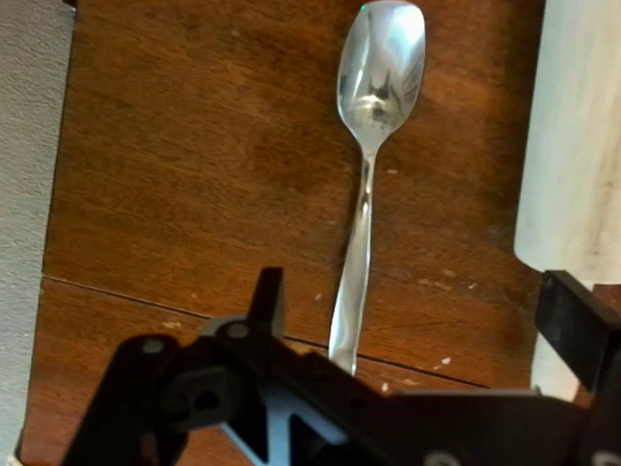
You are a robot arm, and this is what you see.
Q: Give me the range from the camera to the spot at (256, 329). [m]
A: 0.117 metres
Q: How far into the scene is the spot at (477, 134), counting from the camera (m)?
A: 0.240 metres
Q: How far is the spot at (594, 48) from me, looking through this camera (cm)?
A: 18.2 centimetres
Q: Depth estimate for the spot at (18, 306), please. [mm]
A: 1152 millimetres
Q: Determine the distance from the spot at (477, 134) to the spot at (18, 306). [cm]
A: 122.3 centimetres
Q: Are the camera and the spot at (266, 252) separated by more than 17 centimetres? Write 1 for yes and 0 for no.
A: 1
